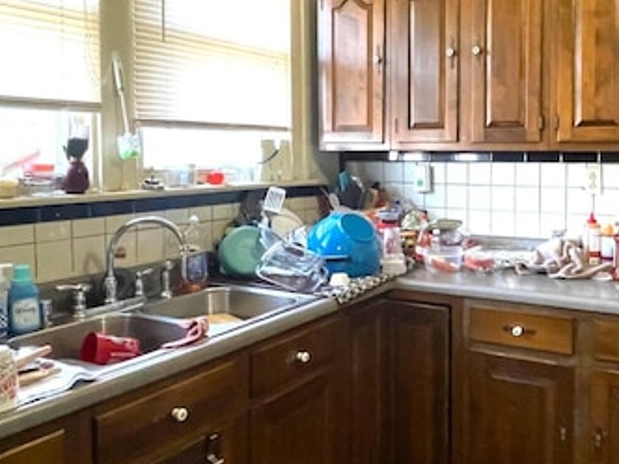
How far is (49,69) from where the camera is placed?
1.99 metres

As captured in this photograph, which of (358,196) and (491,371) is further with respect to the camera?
(358,196)

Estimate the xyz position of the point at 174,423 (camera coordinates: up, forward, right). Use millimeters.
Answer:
(-444, 1593, -304)

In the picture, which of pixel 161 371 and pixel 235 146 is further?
pixel 235 146

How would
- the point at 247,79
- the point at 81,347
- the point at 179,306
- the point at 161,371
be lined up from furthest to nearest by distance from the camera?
the point at 247,79 → the point at 179,306 → the point at 81,347 → the point at 161,371

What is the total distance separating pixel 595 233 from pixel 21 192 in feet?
6.38

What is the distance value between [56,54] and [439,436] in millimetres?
1778

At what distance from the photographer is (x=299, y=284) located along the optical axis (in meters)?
2.27

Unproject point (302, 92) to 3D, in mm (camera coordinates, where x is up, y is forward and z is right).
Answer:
(635, 2899, -22)

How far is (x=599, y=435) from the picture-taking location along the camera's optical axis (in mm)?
1968

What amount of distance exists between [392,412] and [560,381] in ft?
2.16

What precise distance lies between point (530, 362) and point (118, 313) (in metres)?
1.30

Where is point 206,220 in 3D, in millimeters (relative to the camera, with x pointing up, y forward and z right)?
(47, 2467, -372)

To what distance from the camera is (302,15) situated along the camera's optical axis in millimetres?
2857

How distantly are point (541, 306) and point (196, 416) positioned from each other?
3.67 ft

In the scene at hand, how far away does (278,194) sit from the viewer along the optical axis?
2.59m

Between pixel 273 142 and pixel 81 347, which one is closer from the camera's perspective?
pixel 81 347

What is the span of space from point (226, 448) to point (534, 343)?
1.02 m

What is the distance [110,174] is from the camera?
2171mm

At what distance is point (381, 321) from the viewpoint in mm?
2351

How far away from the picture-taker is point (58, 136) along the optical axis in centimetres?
209

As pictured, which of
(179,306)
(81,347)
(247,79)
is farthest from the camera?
(247,79)

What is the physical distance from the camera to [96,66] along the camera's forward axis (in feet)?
6.90
